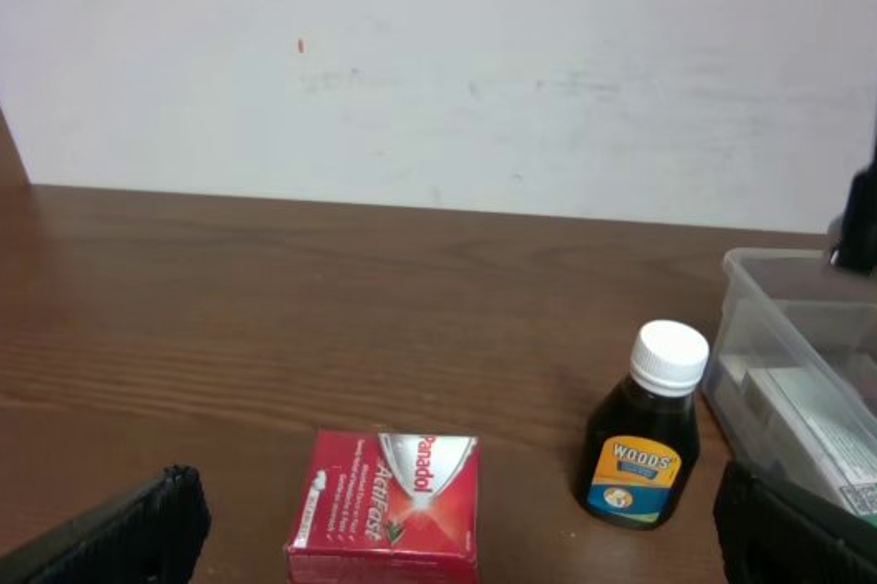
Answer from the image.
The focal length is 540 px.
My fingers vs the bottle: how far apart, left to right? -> About 0.089 m right.
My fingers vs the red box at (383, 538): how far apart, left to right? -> About 0.028 m left.
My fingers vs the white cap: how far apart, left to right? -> About 0.095 m right.
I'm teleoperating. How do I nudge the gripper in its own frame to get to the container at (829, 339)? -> You'd move 0.257 m right, 0.109 m down and 0.241 m forward.
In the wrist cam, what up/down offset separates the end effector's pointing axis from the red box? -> Shift 0.127 m down to line up.
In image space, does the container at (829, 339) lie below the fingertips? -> No.
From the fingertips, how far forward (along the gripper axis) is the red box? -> Something like 0.096 m.
